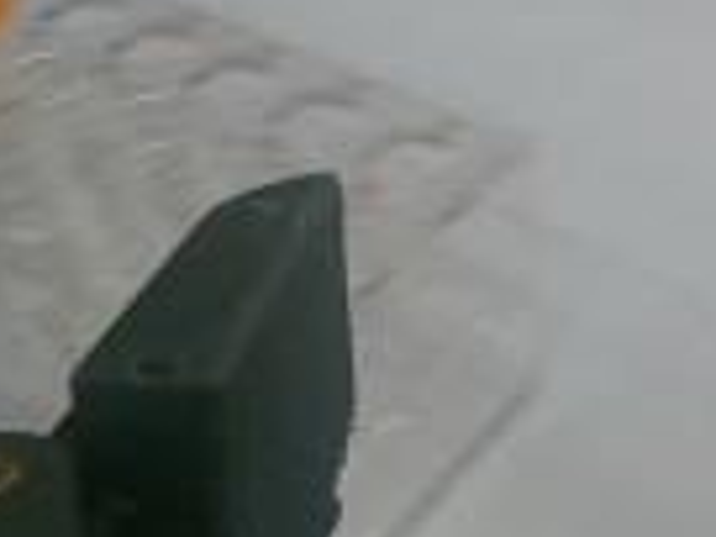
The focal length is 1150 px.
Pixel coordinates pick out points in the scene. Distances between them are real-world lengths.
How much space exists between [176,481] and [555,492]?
179 millimetres

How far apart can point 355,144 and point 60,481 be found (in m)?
0.156

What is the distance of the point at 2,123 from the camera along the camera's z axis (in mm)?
201

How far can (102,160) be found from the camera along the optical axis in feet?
0.762

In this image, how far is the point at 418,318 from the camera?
0.871 feet

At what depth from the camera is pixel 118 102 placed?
0.246 m

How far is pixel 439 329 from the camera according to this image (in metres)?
0.266

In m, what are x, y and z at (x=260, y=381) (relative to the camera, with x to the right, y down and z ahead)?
(-0.006, 0.008, 0.081)

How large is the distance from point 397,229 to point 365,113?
3.6 centimetres

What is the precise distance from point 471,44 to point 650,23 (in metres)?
0.060

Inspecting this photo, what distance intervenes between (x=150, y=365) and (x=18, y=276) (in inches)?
5.64

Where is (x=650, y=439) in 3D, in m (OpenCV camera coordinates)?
(0.065, 0.038, 0.249)

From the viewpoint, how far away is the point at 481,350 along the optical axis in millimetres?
265

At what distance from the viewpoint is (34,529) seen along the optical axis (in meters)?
0.070

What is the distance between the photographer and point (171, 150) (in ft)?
0.761

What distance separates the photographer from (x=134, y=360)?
0.256 feet

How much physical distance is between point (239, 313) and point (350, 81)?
0.163 metres

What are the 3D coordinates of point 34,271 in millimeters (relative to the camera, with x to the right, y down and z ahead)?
(-55, 0, 214)
